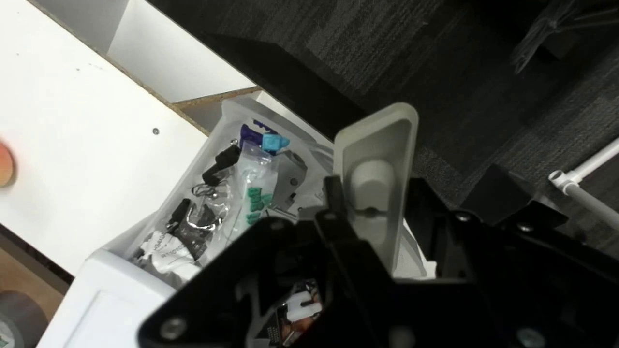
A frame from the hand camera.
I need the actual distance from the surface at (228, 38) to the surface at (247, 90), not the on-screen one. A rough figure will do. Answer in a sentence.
The direct distance between the surface at (228, 38) and the surface at (247, 90) works out to 21 centimeters.
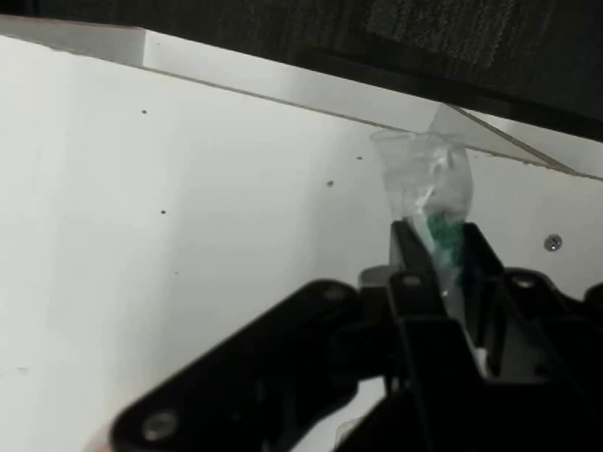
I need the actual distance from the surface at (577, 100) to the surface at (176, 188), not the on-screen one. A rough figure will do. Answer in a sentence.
The direct distance between the surface at (577, 100) and the surface at (176, 188) works out to 95 centimeters.
